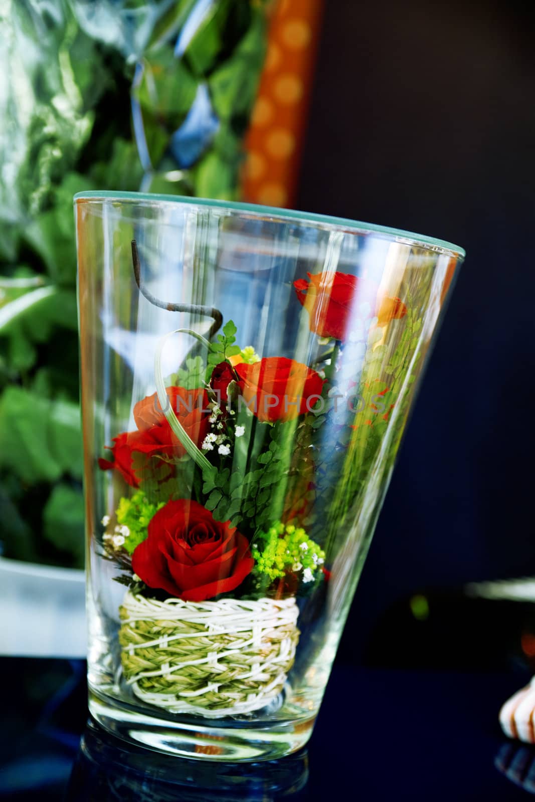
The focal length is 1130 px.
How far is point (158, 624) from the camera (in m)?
0.420
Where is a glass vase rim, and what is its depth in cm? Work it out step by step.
Pixel: (275, 212)
Edge pixels: (76, 193), (465, 251)
Size in the image = sqrt((465 - 76)^2 + (251 - 193)^2) = 393 px
Actual size: about 14.0 cm
Distance = focal length * actual size / size in the image = 1130 * 14.0 / 393 = 40.3 cm
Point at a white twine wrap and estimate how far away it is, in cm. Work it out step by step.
Pixel: (208, 652)
Edge pixels: (121, 653), (294, 652)
Size in the image = sqrt((294 - 121)^2 + (653 - 652)^2) = 173 px
Actual size: about 6.5 cm
Distance = focal length * actual size / size in the image = 1130 * 6.5 / 173 = 42.5 cm
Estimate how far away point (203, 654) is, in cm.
41.7
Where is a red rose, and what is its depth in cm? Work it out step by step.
Pixel: (191, 553)
Edge pixels: (140, 544), (252, 566)
Size in the image = sqrt((252 - 140)^2 + (566 - 544)^2) = 114 px
Actual size: about 4.2 cm
Distance = focal length * actual size / size in the image = 1130 * 4.2 / 114 = 41.6 cm
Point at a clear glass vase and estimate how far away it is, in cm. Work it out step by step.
Pixel: (236, 453)
Edge pixels: (196, 754), (268, 208)
Size in the image = sqrt((268 - 196)^2 + (754 - 208)^2) = 551 px
Actual size: about 20.3 cm
Distance = focal length * actual size / size in the image = 1130 * 20.3 / 551 = 41.6 cm
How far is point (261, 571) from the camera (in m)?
0.416
